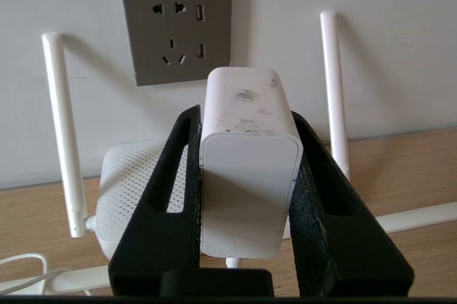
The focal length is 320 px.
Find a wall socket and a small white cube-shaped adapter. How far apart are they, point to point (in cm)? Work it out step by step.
Wall socket: at (176, 6), depth ≈ 26.0 cm
Small white cube-shaped adapter: at (250, 146), depth ≈ 9.1 cm
Gap in the image plane ≈ 11.5 cm
Depth gap = 26.0 − 9.1 = 16.9 cm
Total distance = √(gap in the image plane² + depth gap²) = √(11.5² + 16.9²) = 20.4 cm
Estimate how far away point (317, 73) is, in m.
0.335
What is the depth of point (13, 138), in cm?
30.1
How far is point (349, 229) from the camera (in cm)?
7.2
